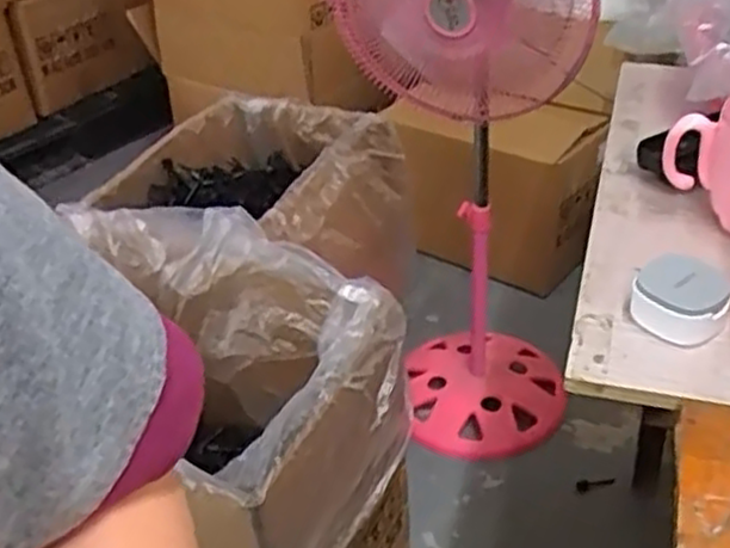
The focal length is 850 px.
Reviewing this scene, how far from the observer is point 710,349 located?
1.587ft

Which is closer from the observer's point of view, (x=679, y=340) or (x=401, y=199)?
(x=679, y=340)

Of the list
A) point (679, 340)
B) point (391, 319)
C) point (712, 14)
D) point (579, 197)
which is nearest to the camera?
point (679, 340)

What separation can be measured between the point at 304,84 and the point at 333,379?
1.138 meters

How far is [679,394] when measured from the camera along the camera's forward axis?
45.6 cm

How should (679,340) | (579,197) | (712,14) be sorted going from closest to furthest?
(679,340) → (712,14) → (579,197)

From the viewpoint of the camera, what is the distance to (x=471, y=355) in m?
1.484

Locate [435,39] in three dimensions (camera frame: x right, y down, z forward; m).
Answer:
(0.089, -0.293, 1.058)

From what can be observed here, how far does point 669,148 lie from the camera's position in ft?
1.943

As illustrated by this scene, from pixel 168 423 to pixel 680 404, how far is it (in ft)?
0.940

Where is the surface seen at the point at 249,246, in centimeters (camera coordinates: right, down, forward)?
(-13.3, -3.2, 100.6)

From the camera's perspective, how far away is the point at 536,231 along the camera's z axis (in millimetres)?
1681

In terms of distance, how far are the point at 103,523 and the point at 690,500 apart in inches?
10.43

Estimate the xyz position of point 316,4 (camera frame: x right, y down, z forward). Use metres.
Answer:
(-0.097, -0.552, 1.750)

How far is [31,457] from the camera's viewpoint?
251mm

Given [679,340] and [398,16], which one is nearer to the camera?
[679,340]

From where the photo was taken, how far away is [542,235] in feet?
5.510

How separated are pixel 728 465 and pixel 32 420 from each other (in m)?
0.325

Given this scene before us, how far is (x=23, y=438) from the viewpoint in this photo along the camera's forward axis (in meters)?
0.246

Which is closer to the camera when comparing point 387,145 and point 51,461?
point 51,461

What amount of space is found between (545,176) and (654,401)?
3.863 feet

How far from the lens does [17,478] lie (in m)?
0.253

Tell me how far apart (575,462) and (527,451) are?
88 mm
